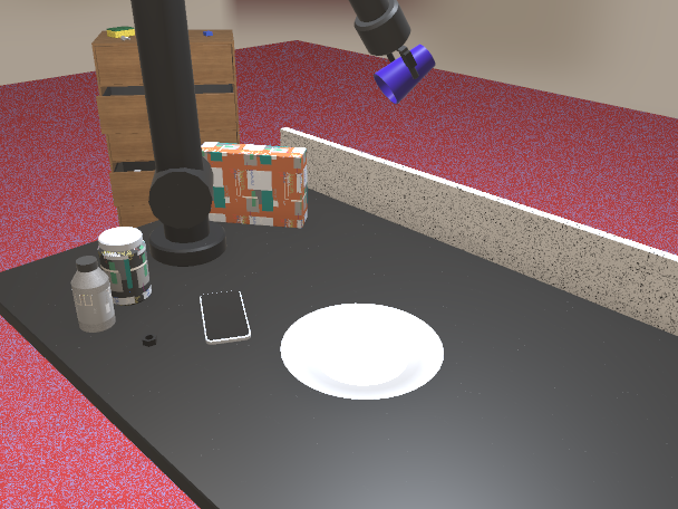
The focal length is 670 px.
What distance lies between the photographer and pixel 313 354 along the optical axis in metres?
0.989

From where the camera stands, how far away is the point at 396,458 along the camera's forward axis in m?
0.811

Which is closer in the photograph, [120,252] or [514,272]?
[120,252]

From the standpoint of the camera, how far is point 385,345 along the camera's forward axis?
3.322 feet

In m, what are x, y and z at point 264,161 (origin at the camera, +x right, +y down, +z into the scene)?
(-0.147, -0.185, 1.327)

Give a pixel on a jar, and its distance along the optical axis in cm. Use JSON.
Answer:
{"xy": [125, 265], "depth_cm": 107.1}

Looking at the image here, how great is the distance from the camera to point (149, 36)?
106.8 centimetres

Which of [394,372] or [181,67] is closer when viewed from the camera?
[394,372]

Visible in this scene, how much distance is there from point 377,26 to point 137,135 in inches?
74.83

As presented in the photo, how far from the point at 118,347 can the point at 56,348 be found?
0.091 metres

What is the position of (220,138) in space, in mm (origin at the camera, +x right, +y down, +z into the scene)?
(-501, -487, 2820)

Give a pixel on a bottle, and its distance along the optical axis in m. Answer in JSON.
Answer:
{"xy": [93, 296], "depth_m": 1.013}

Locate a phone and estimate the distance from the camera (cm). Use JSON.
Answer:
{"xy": [224, 317], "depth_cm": 106.8}

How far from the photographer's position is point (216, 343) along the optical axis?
3.329ft

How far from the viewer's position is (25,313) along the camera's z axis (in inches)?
42.82

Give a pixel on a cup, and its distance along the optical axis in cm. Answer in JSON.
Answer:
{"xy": [403, 75], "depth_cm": 116.4}

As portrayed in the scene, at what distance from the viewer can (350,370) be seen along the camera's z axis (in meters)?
0.958

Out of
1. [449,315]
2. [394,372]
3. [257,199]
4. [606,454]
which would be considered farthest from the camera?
[257,199]

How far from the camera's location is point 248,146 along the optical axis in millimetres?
1365

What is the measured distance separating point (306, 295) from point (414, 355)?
24.7 cm

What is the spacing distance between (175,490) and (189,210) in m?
0.816
